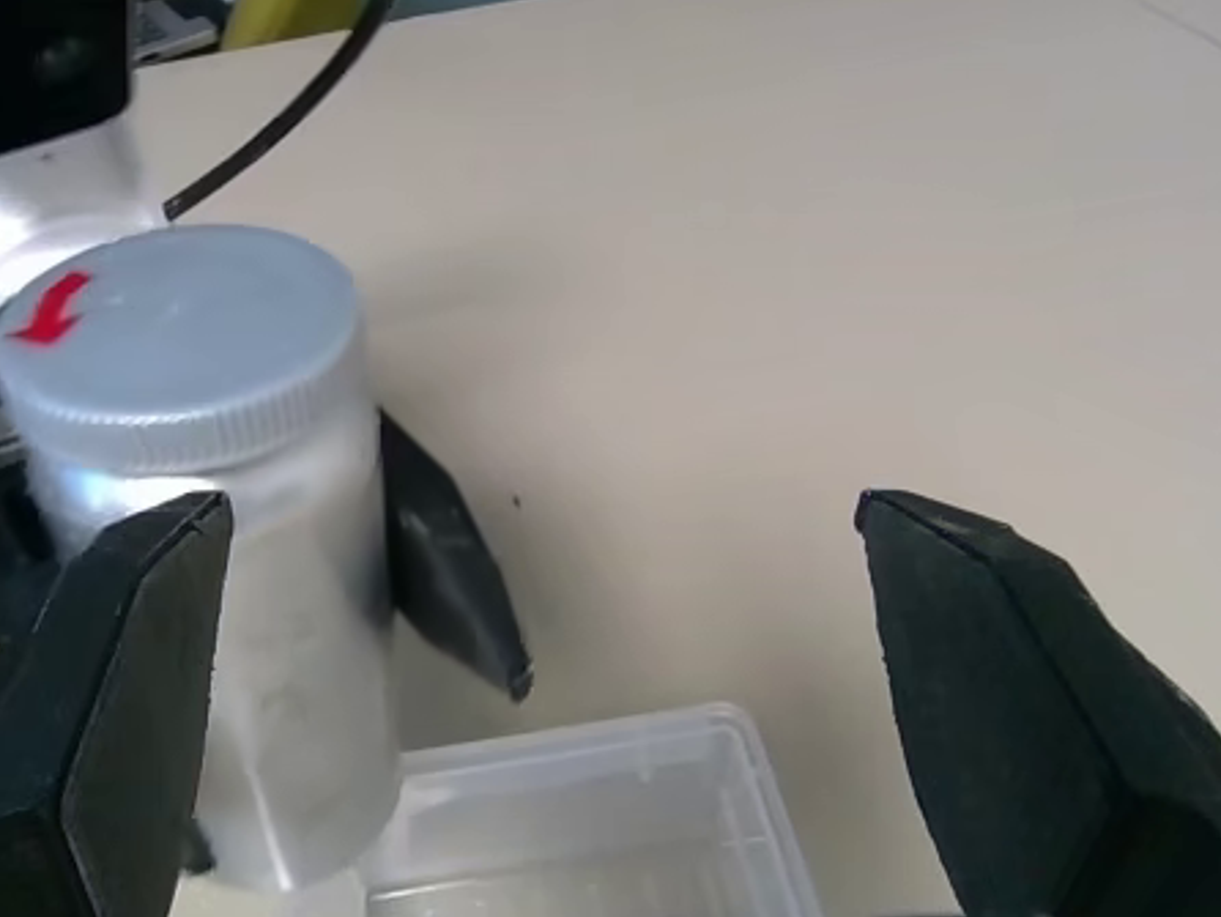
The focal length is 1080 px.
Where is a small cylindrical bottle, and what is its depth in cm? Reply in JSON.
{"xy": [182, 359], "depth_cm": 14.6}
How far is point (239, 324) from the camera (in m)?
0.152
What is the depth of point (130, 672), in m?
0.089
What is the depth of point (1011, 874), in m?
0.089
